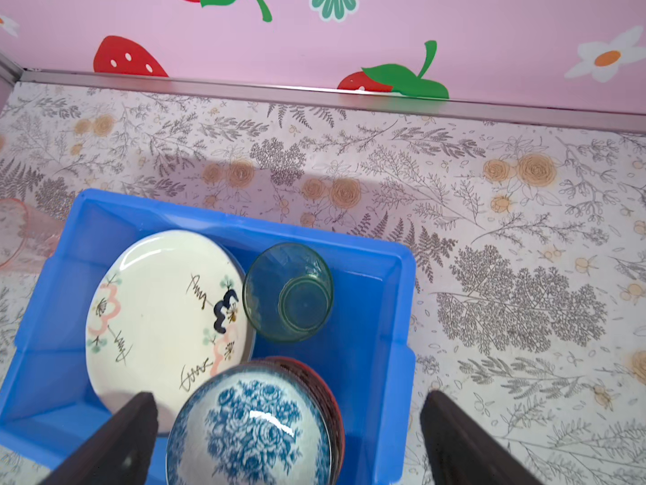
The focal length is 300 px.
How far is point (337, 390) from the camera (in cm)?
32.2
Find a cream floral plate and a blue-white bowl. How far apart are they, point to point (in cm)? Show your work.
Cream floral plate: at (169, 332), depth ≈ 34.5 cm
Blue-white bowl: at (247, 456), depth ≈ 25.1 cm
Gap in the image plane ≈ 12.3 cm
Depth gap = 34.5 − 25.1 = 9.4 cm
Total distance = √(gap in the image plane² + depth gap²) = √(12.3² + 9.4²) = 15.5 cm
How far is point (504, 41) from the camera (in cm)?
32.3
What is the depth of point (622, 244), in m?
0.312
